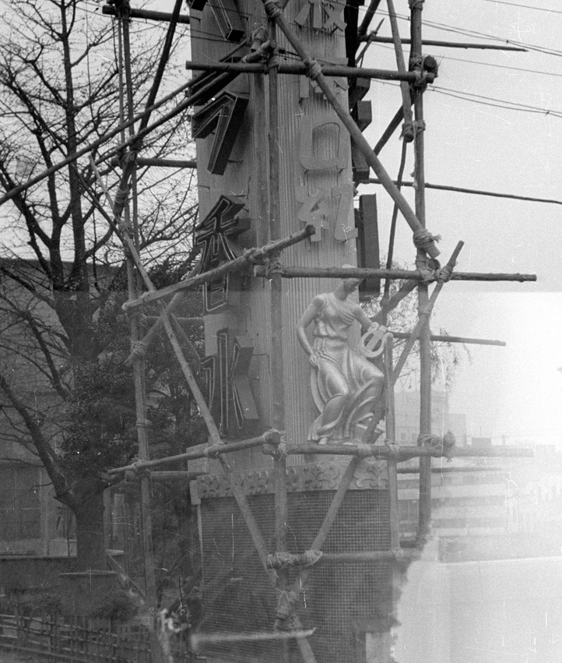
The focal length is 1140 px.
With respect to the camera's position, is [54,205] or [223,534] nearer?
[223,534]

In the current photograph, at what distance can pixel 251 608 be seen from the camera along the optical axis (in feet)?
40.5

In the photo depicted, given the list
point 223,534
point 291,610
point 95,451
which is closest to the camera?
point 291,610

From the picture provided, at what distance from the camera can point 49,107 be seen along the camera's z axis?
21911mm

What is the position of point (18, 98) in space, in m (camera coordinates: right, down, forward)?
(-5.01, -4.44, 21.79)

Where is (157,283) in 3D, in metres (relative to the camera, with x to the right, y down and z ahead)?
(-2.12, -0.83, 19.65)

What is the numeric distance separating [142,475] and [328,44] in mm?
5596

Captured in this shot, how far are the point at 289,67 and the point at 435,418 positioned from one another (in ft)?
24.6

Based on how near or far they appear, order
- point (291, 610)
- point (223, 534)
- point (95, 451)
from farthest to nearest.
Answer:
point (95, 451) > point (223, 534) > point (291, 610)

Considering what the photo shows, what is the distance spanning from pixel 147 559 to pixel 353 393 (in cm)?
416

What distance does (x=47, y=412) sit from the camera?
19558 millimetres

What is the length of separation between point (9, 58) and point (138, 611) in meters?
11.2

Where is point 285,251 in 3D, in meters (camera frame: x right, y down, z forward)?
(0.05, -0.86, 12.23)

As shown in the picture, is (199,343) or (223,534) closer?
(223,534)

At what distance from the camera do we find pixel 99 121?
21.7 m

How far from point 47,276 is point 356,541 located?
37.0 ft

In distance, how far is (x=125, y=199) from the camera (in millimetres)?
14758

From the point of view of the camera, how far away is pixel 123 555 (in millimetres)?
18699

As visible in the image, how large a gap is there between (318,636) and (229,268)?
3.79 m

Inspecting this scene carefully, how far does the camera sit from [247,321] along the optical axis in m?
13.0

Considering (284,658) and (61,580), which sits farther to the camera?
(61,580)

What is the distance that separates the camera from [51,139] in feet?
71.0

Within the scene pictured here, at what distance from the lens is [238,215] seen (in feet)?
42.7
